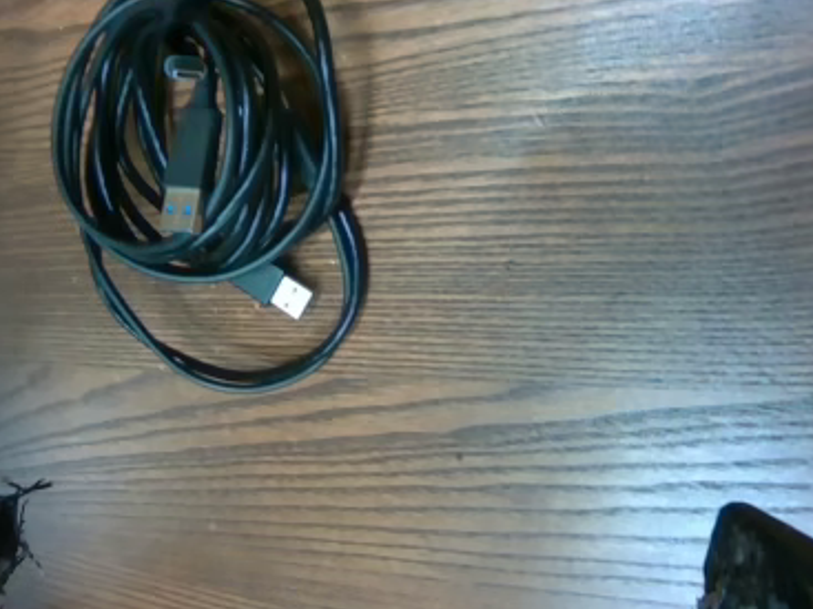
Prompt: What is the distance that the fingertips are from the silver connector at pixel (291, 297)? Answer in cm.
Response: about 17.4cm

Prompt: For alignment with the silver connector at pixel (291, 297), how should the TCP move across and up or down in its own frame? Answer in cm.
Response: 2.7cm left; 4.7cm down

